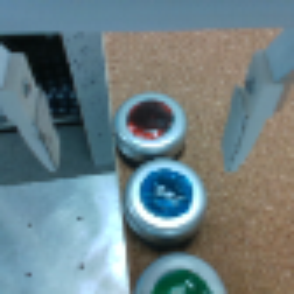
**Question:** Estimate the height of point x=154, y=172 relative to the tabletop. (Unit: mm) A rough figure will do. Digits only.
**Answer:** 43

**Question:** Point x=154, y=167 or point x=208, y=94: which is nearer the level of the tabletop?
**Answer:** point x=208, y=94

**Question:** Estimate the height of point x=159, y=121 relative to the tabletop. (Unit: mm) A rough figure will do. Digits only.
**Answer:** 40

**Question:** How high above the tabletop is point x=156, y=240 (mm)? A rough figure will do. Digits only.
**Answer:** 25

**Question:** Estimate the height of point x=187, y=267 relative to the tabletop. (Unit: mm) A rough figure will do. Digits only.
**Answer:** 36

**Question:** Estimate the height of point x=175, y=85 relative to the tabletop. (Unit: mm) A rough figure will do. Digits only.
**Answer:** 0

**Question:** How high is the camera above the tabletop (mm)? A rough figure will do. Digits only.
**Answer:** 314

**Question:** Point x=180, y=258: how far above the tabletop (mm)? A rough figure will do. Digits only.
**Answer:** 36

